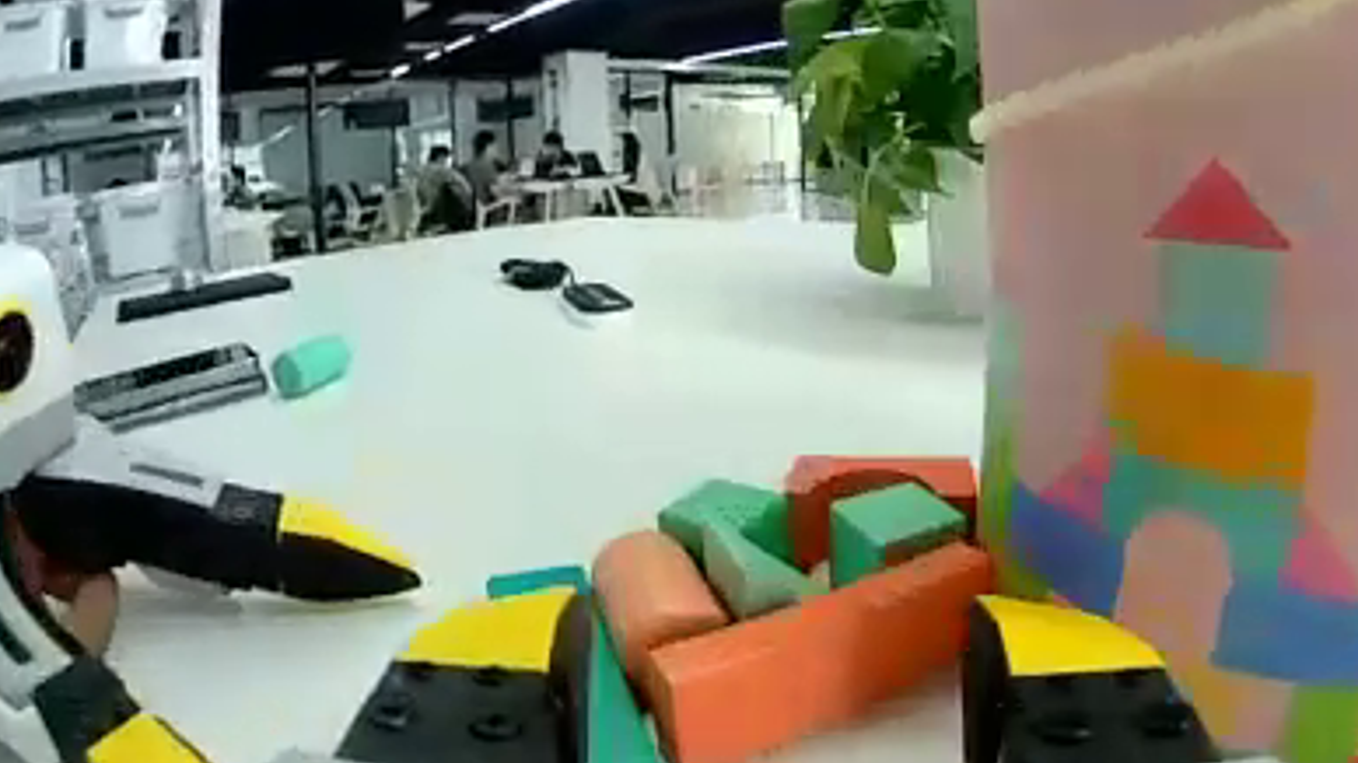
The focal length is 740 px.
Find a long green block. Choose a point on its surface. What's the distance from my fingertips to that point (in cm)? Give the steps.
Where the fingertips would meet: pixel (810, 575), depth ≈ 12.8 cm
Long green block: pixel (887, 523), depth ≈ 18.9 cm
Forward = object depth − fingertip depth = 18.9 − 12.8 = 6.1 cm
Right of the fingertips ≈ 2.6 cm
Down from the fingertips ≈ 1.2 cm
Straight-line distance = √(forward² + right² + down²) = √(6.1² + 2.6² + 1.2²) = 6.7 cm
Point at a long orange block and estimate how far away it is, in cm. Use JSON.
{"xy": [771, 680], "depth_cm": 14.0}
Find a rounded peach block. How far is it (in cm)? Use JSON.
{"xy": [656, 593], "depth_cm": 16.4}
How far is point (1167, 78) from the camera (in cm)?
10.7
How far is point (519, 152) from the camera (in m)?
5.425
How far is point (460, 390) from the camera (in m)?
0.419
